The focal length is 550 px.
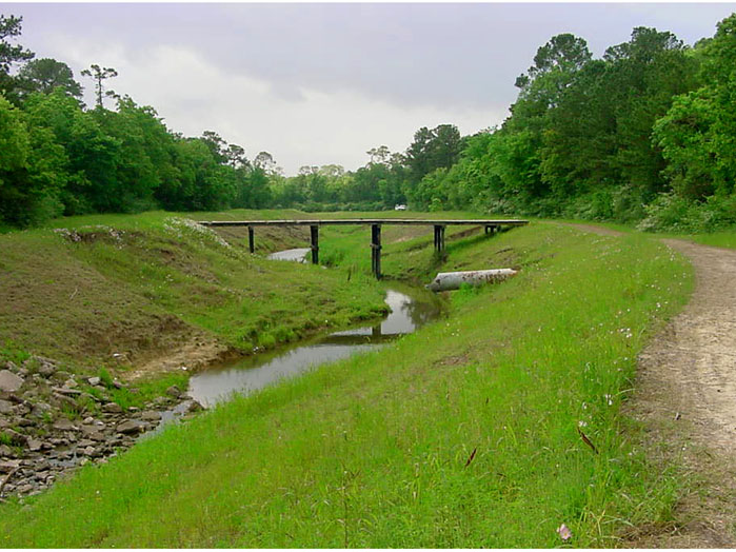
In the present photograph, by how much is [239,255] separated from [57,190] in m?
13.5

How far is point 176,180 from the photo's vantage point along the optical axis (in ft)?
217

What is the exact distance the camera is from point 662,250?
63.2ft

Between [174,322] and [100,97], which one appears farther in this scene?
[100,97]

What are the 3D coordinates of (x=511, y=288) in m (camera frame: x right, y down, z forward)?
(6.25, 0.53, 23.92)

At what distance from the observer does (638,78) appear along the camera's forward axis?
40.9m

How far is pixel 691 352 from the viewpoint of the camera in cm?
809

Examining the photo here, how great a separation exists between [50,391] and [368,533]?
41.0ft

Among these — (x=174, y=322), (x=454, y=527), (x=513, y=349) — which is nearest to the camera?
(x=454, y=527)

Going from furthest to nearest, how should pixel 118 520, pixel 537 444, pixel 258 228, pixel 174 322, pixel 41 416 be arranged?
pixel 258 228 > pixel 174 322 > pixel 41 416 > pixel 118 520 > pixel 537 444

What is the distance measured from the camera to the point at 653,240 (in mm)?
23692

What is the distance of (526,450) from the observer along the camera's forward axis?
5768 millimetres

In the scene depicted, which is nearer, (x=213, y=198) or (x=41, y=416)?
(x=41, y=416)

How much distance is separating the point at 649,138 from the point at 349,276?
858 inches

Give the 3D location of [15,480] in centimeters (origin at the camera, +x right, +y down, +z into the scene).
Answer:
(-678, 394, 1053)

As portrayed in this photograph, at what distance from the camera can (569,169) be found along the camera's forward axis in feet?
168

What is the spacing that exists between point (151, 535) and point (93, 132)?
45.5 metres

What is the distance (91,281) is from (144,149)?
41753 mm

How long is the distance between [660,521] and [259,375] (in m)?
15.2

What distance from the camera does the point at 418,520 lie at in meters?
4.97

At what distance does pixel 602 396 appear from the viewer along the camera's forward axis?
644 centimetres

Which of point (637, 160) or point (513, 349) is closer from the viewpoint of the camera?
point (513, 349)

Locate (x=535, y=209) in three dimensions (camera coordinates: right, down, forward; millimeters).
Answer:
(16925, -6755, 55360)
